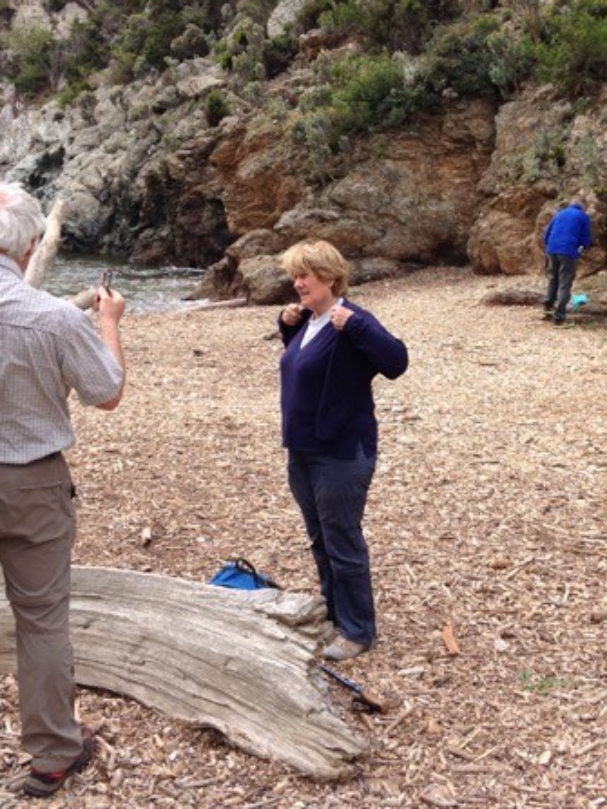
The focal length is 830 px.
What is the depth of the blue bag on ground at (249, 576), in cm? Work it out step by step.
Edges: (209, 583), (281, 588)
True size ≈ 34.5 cm
Apparent size = √((281 − 209)² + (588 − 583)²) = 72 px
Distance from the camera = focal length × true size / apparent size = 830 × 34.5 / 72 = 397.7 cm
